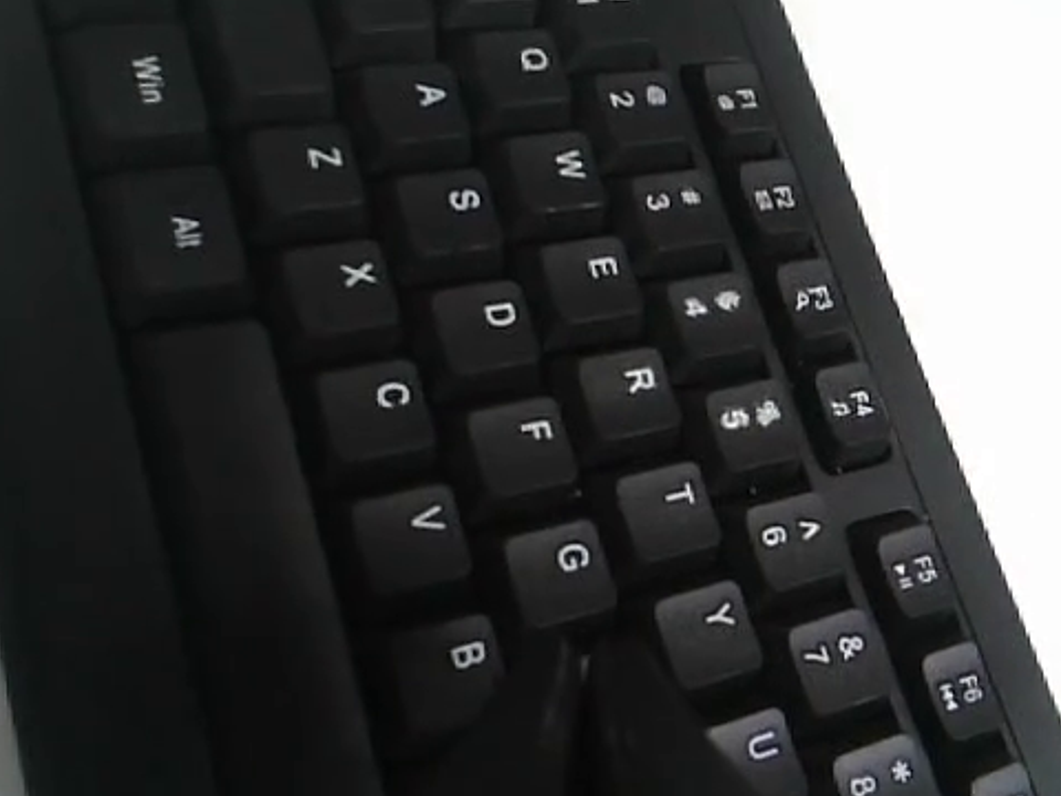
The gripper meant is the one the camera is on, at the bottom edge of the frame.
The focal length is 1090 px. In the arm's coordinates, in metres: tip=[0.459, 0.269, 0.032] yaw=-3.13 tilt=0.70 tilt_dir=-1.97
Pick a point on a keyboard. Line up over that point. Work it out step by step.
Keyboard: pixel (410, 326)
Spot straight below the gripper: (512, 774)
Offset right in the picture ≈ -0.016 m
Offset up in the picture ≈ 0.063 m
Picture right, in the arm's axes = (cos(yaw), sin(yaw)) = (cos(-3.13), sin(-3.13)) = (-1.000, -0.012)
Picture up, in the arm's axes = (-sin(yaw), cos(yaw)) = (0.012, -1.000)
Move = offset right × picture right + offset up × picture up = -0.016 × (-1.000, -0.012) + 0.063 × (0.012, -1.000) = (0.017, -0.063) m
New position = tip + move = (0.459, 0.269) + (0.017, -0.063) = (0.476, 0.206) m
Length of the move = √(0.017² + (-0.063)²) = 0.065 m
Already lined up (within 0.02 m)? 0.065 ≥ 0.02, so no
